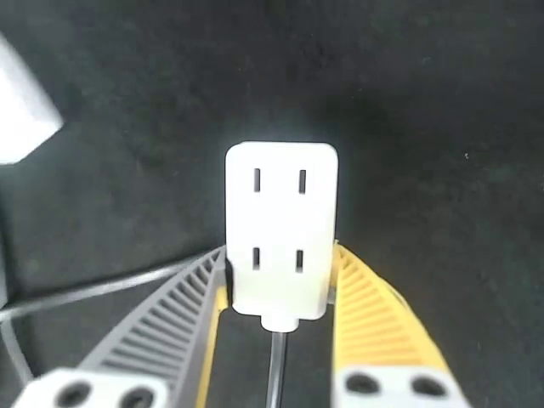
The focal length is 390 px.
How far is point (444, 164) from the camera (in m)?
0.148
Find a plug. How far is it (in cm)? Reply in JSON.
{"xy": [280, 190], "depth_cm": 10.7}
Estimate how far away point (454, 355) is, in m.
0.162
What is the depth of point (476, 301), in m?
0.157
